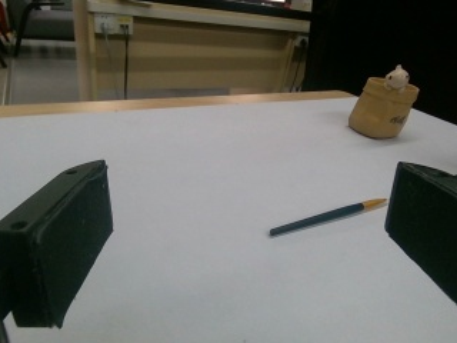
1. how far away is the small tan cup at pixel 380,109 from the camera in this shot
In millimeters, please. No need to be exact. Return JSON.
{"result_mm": 450}
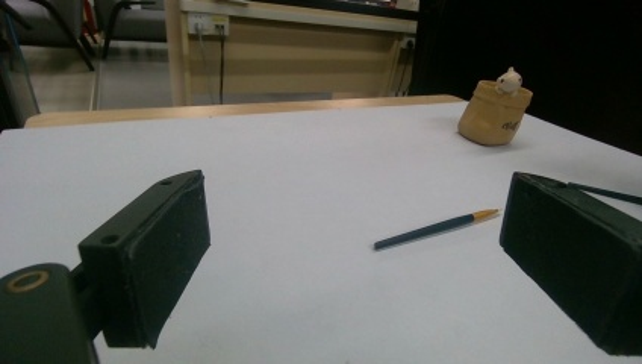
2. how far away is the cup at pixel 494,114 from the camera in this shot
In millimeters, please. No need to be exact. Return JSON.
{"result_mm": 448}
